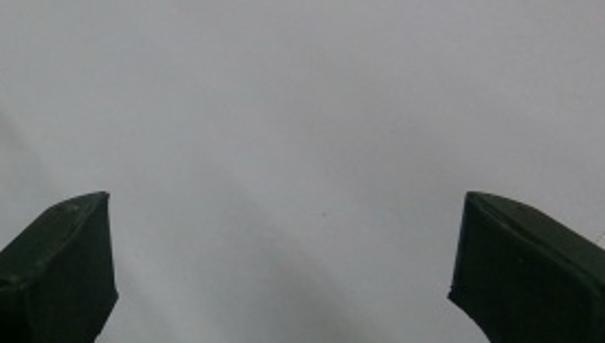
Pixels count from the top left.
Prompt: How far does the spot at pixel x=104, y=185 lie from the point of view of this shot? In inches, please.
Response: 6.7 in

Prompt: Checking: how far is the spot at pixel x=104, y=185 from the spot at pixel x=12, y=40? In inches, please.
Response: 3.6 in

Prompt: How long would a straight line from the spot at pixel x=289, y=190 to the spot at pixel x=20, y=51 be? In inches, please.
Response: 5.4 in

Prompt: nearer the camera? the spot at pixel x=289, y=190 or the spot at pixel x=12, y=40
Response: the spot at pixel x=289, y=190

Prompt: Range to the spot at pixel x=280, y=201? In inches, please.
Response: 6.8 in

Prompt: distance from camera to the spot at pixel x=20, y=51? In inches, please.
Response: 7.9 in

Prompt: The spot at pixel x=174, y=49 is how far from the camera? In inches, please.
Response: 8.1 in

